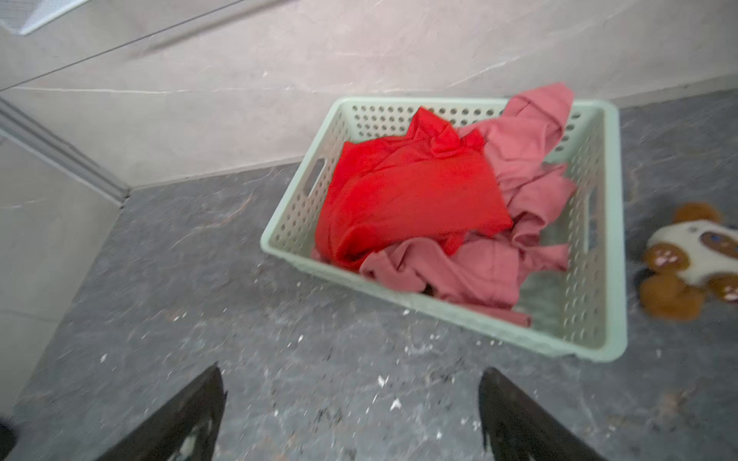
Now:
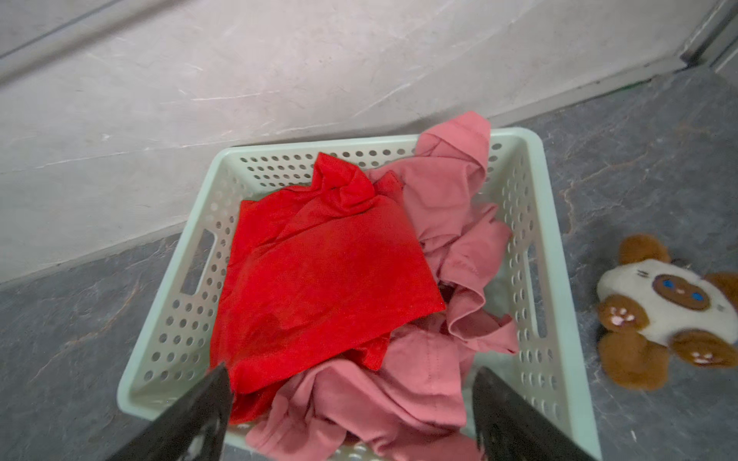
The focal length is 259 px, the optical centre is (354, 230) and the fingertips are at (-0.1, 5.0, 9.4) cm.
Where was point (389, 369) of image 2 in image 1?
[460, 260]
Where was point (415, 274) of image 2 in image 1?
[490, 197]
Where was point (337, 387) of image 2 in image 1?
[423, 255]
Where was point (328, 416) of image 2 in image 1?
[416, 269]
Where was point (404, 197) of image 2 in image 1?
[485, 151]
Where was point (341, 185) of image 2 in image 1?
[432, 136]
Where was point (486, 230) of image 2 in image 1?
[555, 180]
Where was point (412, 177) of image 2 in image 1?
[495, 134]
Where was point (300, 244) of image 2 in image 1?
[394, 173]
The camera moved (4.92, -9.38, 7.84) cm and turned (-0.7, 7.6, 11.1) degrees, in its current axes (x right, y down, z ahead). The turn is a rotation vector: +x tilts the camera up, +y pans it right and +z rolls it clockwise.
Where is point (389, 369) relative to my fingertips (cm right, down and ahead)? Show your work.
Same point in image 1: (460, 260)
Lens distortion: small
With the camera's turn undone = (460, 260) rotated by (0.7, -7.6, -11.1) degrees = (425, 239)
Parallax in y = 239 - 369 = -130 px
Pixels from centre = 239 - 230 = 9 px
Depth = (focal length * move down - pixels from centre * move ahead) / parallax = (259 * (-9.38) - 9 * 7.84) / (-130) = (-2429.42 - 70.56) / (-130) = -2499.98 / (-130) = 19.2 cm
Right of the camera ~ 2.6 cm
Down from the camera ~ 9.7 cm
Offset = (right, down, depth) - fingertips = (2.6, 9.7, 19.2) - (-0.1, 5.0, 9.4) = (2.7, 4.7, 9.8) cm
Between the fingers? no
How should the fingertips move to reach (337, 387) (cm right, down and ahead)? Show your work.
Same point in image 1: (423, 255)
Lens distortion: small
With the camera's turn undone = (423, 255) rotated by (0.7, -7.6, -11.1) degrees = (391, 241)
Parallax in y = 241 - 387 = -146 px
Pixels from centre = 241 - 230 = 11 px
Depth = (focal length * move down - pixels from centre * move ahead) / parallax = (259 * (-9.38) - 11 * 7.84) / (-146) = (-2429.42 - 86.24) / (-146) = -2515.66 / (-146) = 17.2 cm
Right of the camera ~ -1.1 cm
Down from the camera ~ 9.7 cm
Offset = (right, down, depth) - fingertips = (-1.1, 9.7, 17.2) - (-0.1, 5.0, 9.4) = (-1.0, 4.7, 7.8) cm
Between the fingers? no
